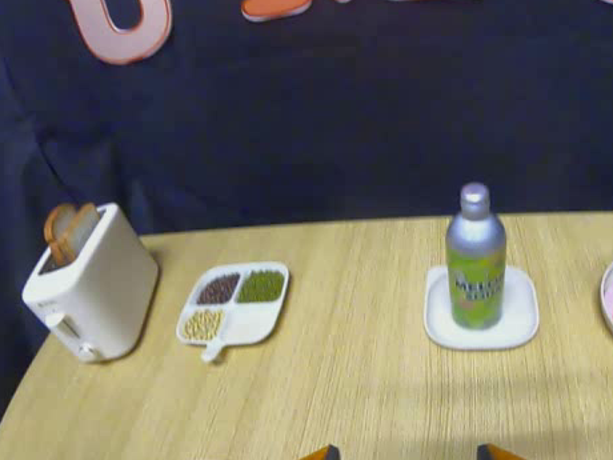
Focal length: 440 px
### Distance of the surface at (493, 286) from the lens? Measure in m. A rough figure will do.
The surface at (493, 286) sits about 0.39 m away.

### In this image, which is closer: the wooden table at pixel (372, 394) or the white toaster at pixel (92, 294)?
The wooden table, by the look of it.

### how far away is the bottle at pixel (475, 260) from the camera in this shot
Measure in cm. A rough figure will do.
37 cm, roughly.

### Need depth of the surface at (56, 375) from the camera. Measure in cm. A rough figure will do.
Roughly 58 cm.

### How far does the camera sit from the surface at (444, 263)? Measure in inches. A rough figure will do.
The surface at (444, 263) sits about 22 in away.

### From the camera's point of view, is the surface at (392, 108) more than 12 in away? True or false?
True

